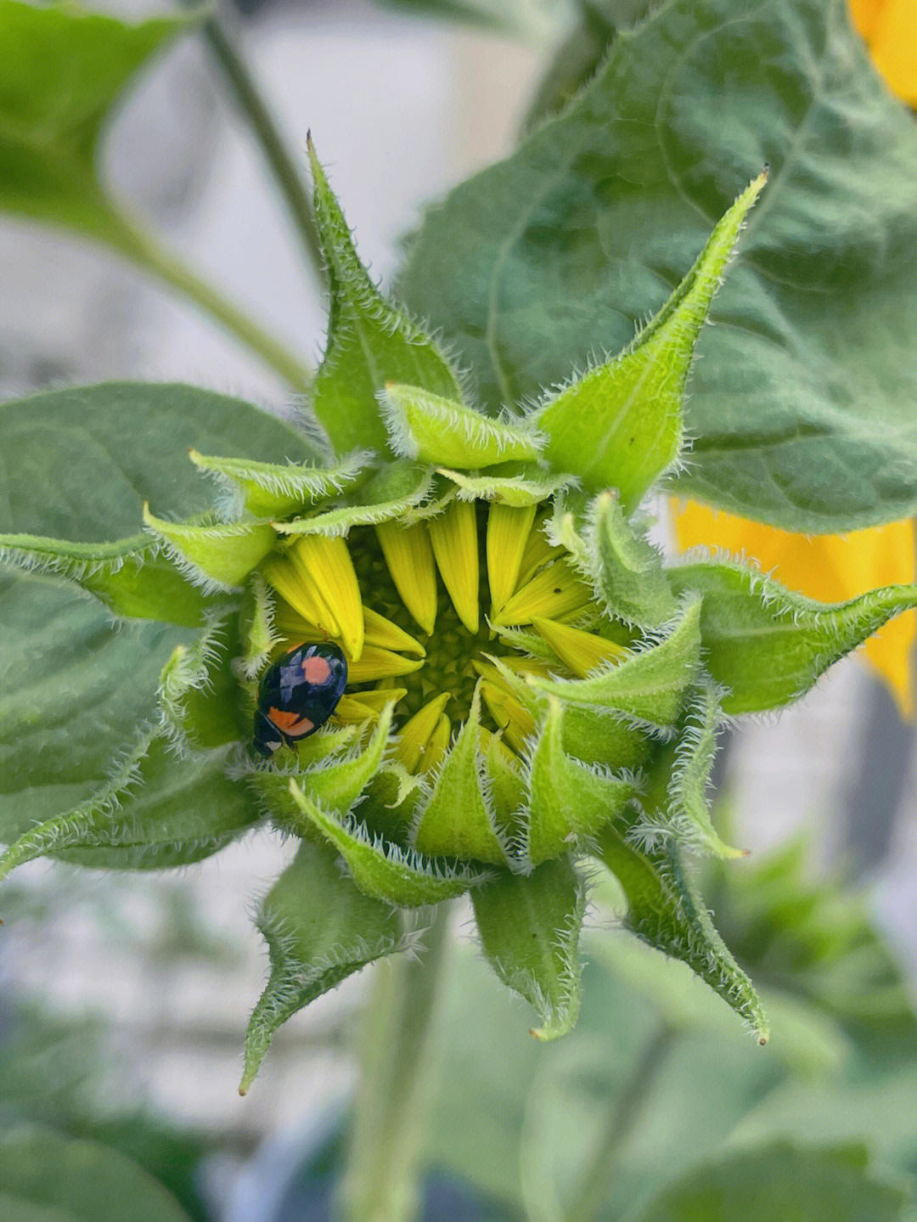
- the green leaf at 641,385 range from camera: 10.6 cm
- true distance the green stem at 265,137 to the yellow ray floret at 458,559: 5.8 cm
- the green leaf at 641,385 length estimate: 2.1 cm
